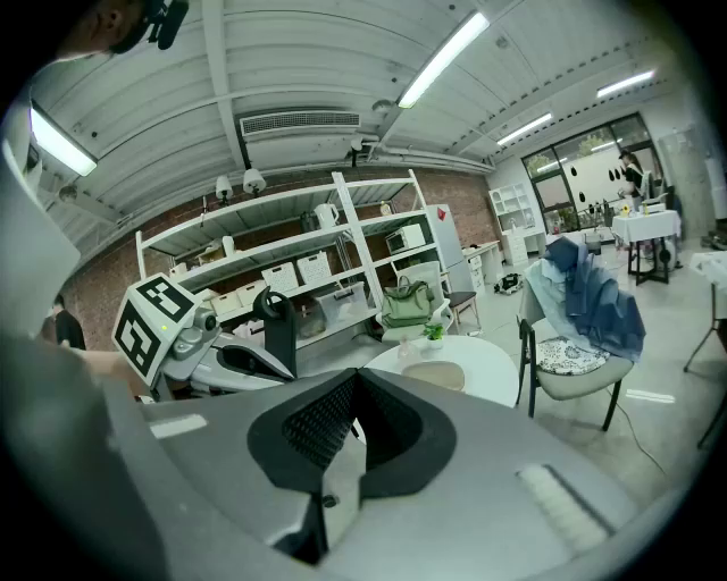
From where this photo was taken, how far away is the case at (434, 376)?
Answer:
39 centimetres.
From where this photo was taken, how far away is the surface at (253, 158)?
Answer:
143 centimetres.
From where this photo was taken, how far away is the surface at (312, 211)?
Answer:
191 centimetres.
